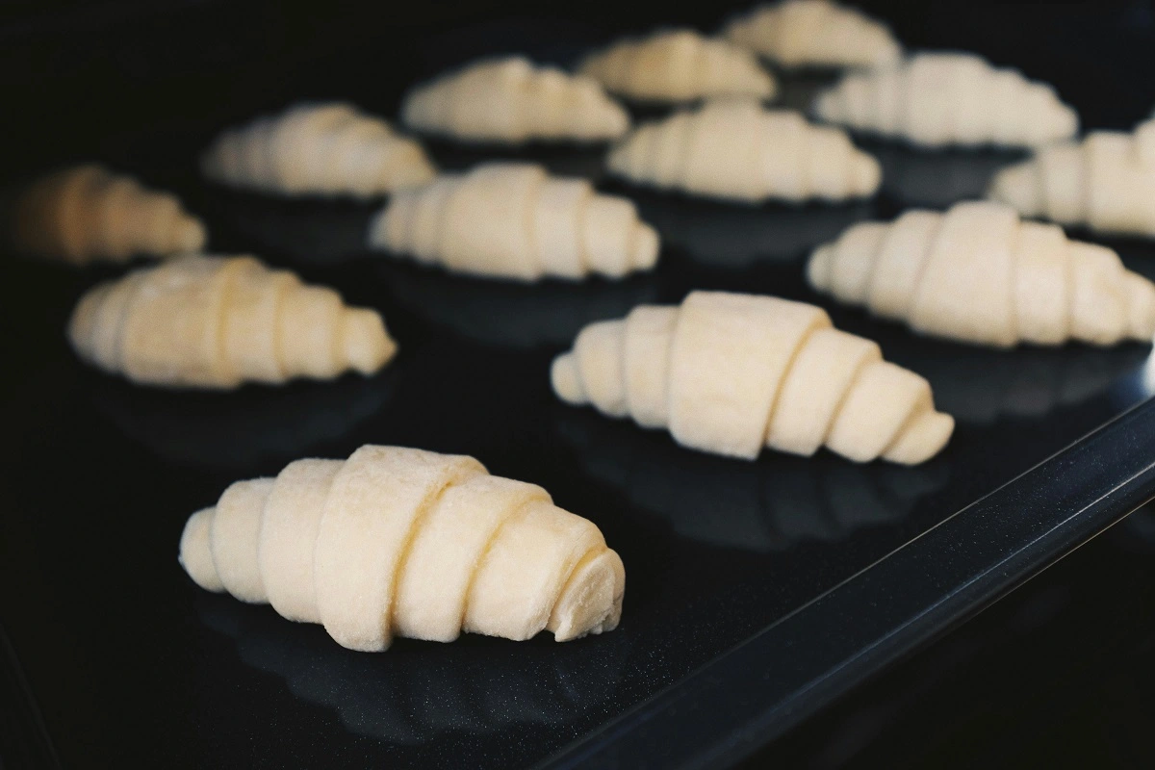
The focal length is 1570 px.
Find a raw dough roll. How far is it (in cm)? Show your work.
Position in the image: (408, 550)
Edges: (186, 528), (623, 574)
Size in pixels = √((623 - 186)² + (574 - 528)²) = 439 px
Real size ≈ 11.0 cm
Depth = focal length · real size / size in pixels = 1570 · 11.0 / 439 = 39.3 cm
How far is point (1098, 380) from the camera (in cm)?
49.6
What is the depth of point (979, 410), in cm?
48.4
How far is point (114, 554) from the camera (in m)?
0.444
